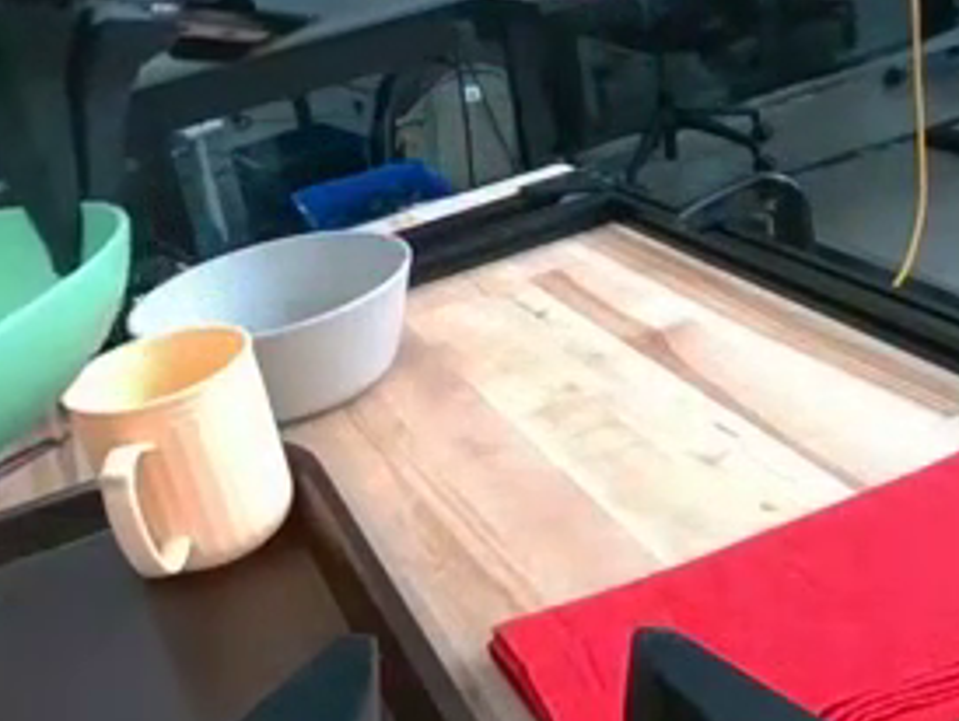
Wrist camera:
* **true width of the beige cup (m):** 0.08
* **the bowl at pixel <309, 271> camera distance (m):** 0.72
